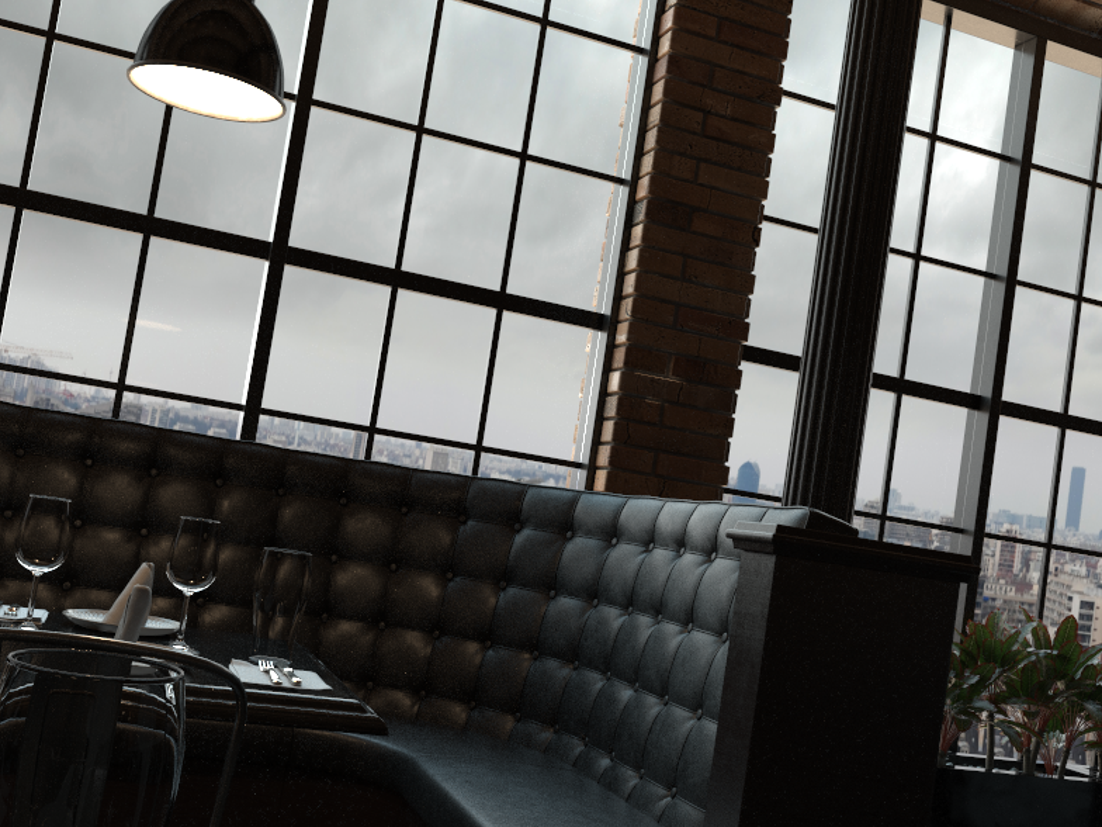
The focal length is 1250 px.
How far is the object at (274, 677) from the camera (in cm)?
214.3
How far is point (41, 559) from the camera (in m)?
2.193
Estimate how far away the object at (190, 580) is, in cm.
229.4
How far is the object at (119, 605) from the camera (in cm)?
249.3
